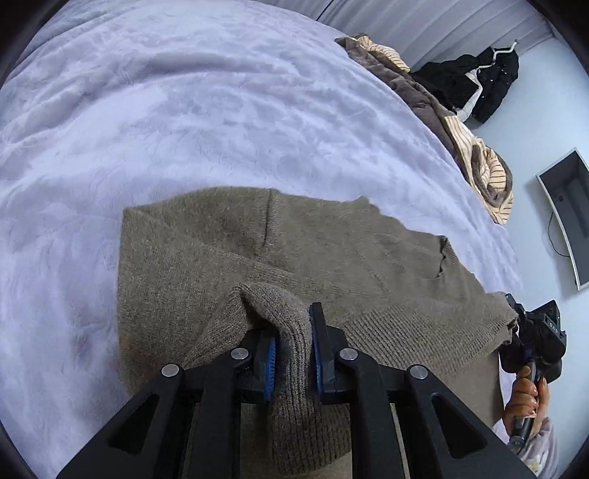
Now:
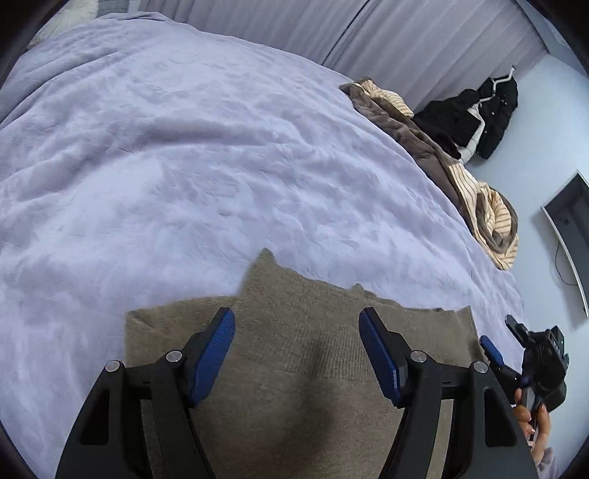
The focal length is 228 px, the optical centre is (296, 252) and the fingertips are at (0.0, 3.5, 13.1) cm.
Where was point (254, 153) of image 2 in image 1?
[256, 78]
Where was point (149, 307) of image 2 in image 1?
[149, 203]
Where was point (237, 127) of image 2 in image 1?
[238, 59]
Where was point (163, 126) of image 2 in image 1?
[164, 59]
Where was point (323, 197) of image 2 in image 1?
[324, 120]
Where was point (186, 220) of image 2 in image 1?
[191, 128]
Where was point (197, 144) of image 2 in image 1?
[199, 73]
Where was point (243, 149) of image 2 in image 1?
[245, 74]
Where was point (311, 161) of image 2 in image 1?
[311, 89]
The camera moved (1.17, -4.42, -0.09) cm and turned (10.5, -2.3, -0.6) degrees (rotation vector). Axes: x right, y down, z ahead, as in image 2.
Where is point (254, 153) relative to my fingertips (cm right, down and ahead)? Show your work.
Same point in image 1: (256, 78)
Lens distortion: too large to triangulate
Depth: about 22.6 cm
Right of the camera: about -4.4 cm
Down from the camera: about -10.6 cm
From the fingertips = (right, down, depth) - fingertips = (-4.4, -10.6, 22.6) - (0.0, 3.5, 13.1) = (-4.4, -14.1, 9.5) cm
Between the fingers? no
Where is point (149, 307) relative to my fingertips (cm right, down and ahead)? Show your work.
Same point in image 1: (149, 203)
Lens distortion: too large to triangulate
Depth: about 12.3 cm
Right of the camera: about -9.5 cm
Down from the camera: about 3.6 cm
From the fingertips = (right, down, depth) - fingertips = (-9.5, 3.6, 12.3) - (0.0, 3.5, 13.1) = (-9.5, 0.1, -0.8) cm
Between the fingers? no
